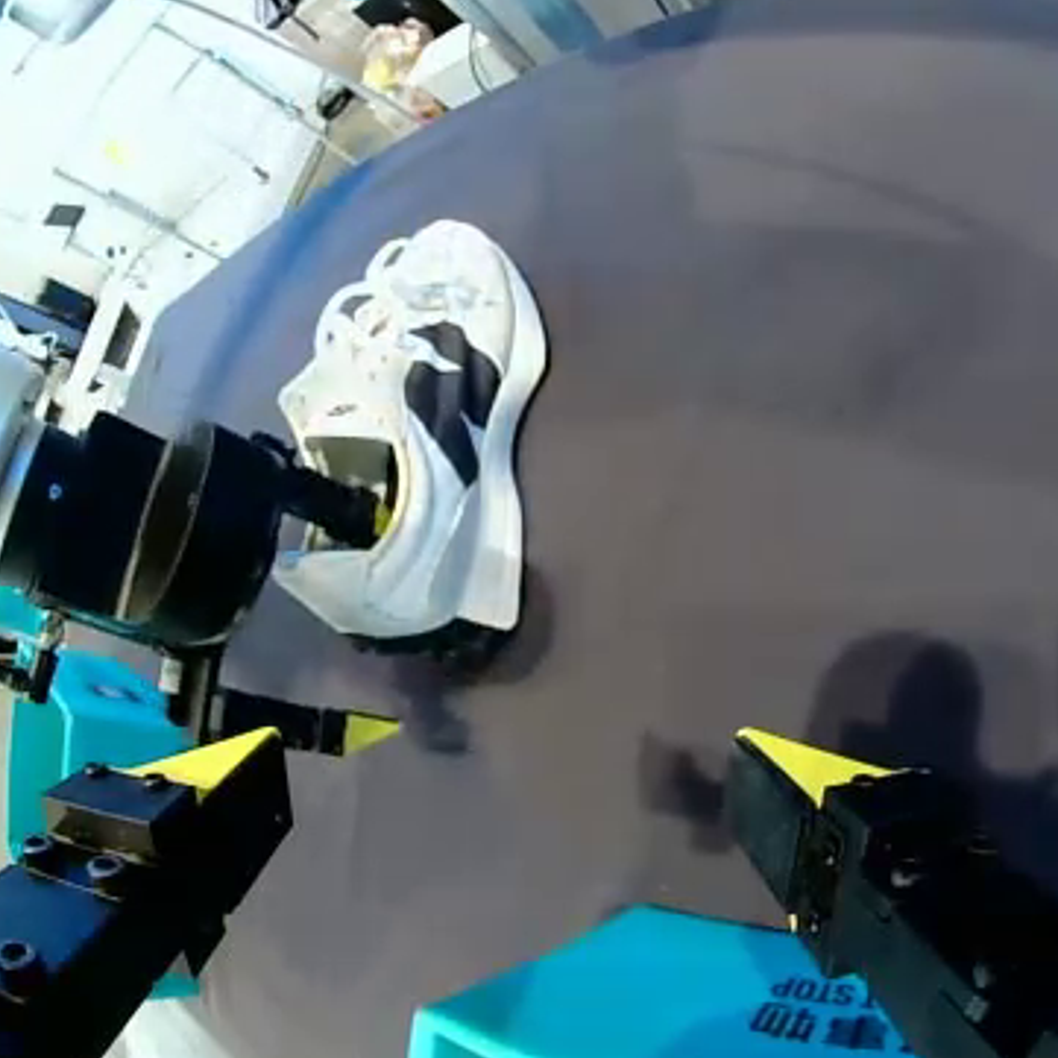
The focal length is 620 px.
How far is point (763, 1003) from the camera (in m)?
0.137
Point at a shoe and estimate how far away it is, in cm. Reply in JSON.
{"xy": [408, 402], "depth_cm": 30.3}
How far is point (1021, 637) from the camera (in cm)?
17.8
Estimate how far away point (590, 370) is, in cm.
34.8
